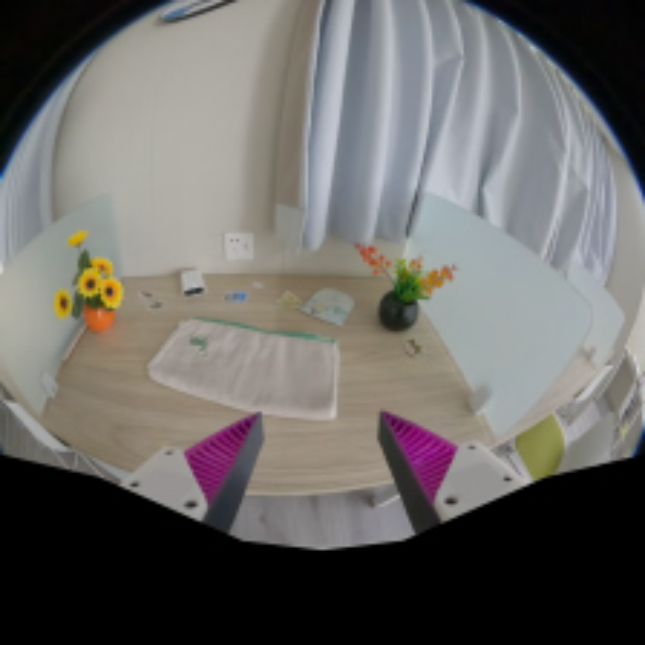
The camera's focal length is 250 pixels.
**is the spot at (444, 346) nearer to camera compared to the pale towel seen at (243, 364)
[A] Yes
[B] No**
[B]

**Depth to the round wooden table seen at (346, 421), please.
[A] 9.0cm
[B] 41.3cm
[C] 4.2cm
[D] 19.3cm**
[B]

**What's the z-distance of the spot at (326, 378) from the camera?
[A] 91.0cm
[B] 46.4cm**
[B]

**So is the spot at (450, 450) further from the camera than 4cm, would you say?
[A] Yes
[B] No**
[A]

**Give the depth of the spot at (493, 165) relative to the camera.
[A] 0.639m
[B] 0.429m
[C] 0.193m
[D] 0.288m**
[A]

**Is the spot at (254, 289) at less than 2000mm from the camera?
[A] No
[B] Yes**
[B]

